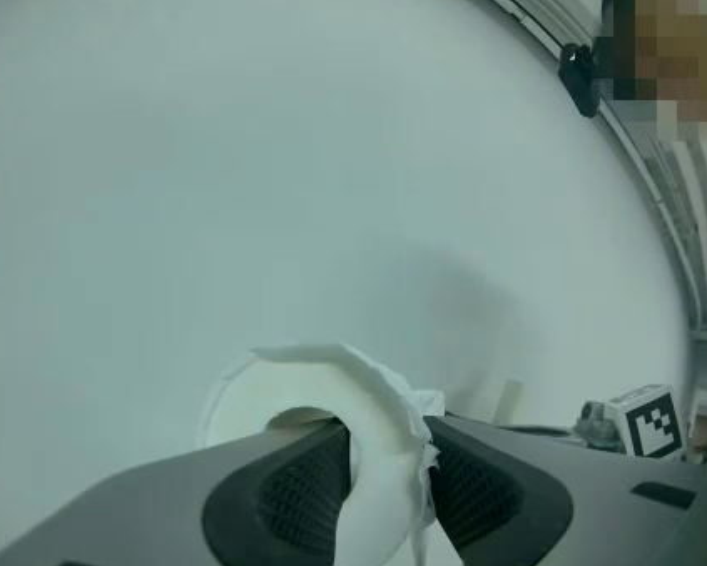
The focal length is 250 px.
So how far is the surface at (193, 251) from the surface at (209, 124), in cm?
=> 22.4 centimetres
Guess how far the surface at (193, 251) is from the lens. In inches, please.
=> 13.6 inches
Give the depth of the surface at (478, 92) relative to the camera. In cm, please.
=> 57.5 centimetres
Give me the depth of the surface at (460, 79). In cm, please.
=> 56.3 centimetres
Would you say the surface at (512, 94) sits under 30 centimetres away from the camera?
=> nope
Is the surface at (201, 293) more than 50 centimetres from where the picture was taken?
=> nope
